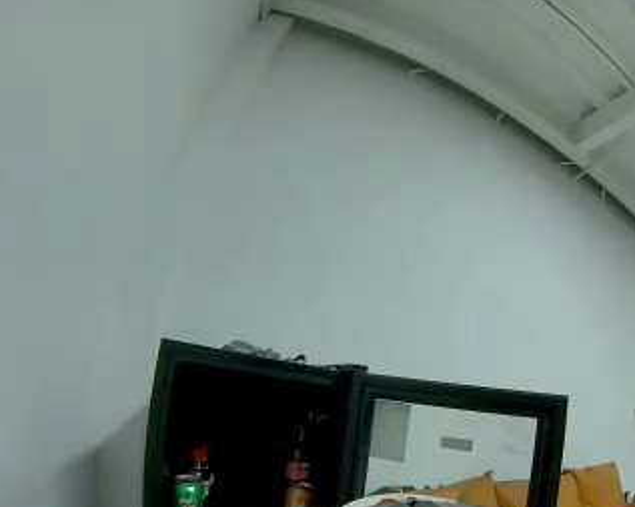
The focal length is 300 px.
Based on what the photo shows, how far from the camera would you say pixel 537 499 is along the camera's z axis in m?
0.28

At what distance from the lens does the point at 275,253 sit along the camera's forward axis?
118.4cm

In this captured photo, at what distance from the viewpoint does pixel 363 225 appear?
1.28m

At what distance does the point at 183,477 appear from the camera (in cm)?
47.4

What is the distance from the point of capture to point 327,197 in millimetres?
1313

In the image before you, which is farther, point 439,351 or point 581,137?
point 581,137

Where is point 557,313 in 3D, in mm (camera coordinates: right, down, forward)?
(1251, 251, 1252)

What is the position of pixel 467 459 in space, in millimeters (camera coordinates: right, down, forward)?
(241, 340, 380)

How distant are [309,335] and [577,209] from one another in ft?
6.06

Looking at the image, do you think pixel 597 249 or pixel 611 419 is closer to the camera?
pixel 611 419

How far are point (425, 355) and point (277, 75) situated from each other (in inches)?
59.94

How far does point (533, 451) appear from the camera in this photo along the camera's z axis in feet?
1.08

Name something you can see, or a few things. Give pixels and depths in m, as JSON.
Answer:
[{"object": "fridge", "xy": [241, 441], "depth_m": 0.612}]

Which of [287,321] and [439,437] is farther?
[287,321]

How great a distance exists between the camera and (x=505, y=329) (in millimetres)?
1187

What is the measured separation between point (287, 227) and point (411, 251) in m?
0.52

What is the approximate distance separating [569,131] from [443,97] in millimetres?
900

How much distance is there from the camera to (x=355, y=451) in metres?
0.44
